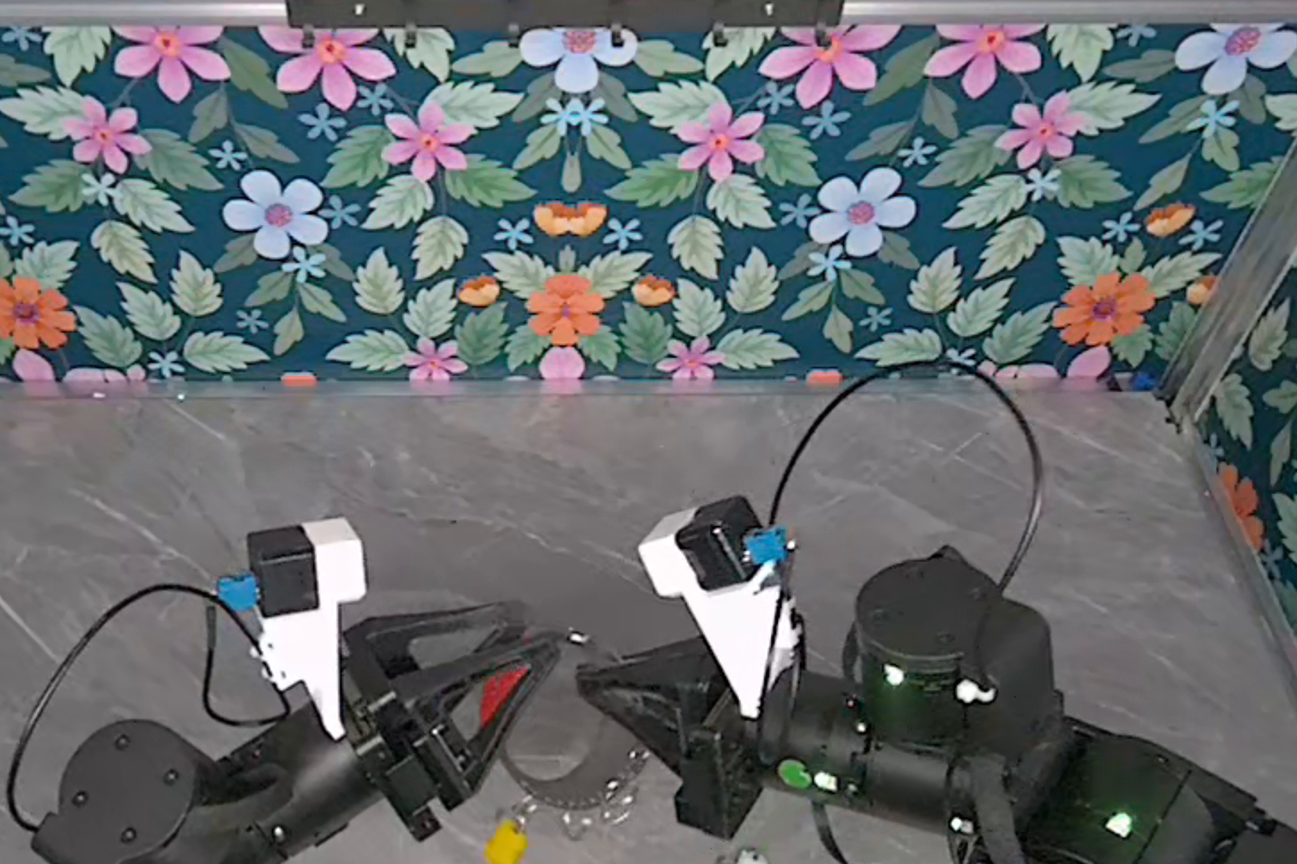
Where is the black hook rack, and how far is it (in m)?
(406, 8), 0.936 m
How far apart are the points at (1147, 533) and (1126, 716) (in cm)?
19.4
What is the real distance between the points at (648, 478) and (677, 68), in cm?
34.8
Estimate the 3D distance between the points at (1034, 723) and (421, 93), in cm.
71.9
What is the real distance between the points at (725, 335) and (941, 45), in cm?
32.2
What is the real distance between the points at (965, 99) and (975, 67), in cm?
2.9
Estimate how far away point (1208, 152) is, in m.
1.075
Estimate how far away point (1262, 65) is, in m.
1.013
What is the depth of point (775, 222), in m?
1.131
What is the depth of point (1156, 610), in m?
1.085
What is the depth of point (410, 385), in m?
1.262
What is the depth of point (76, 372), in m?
1.259
